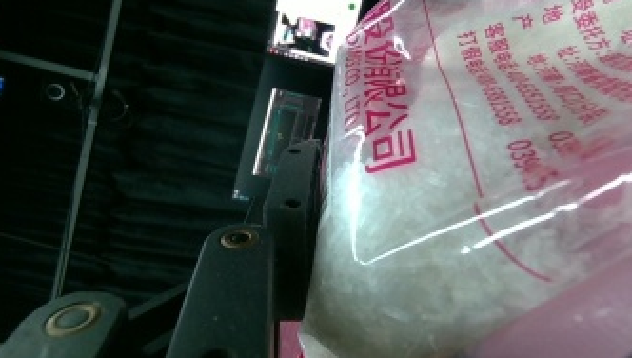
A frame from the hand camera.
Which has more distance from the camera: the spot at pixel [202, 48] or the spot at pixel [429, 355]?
The spot at pixel [202, 48].
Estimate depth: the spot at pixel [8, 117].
195 centimetres.
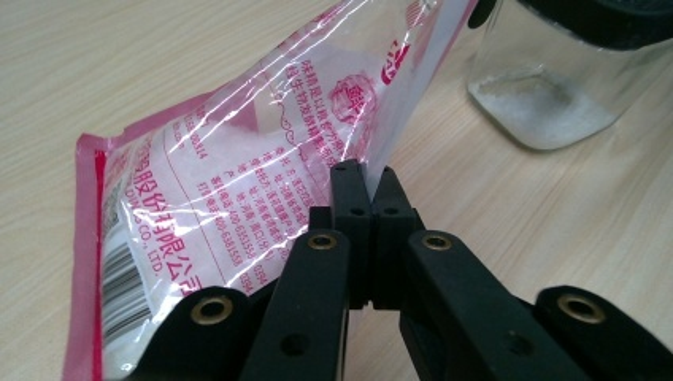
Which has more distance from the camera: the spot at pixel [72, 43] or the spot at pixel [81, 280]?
The spot at pixel [72, 43].
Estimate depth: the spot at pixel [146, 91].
23 centimetres.
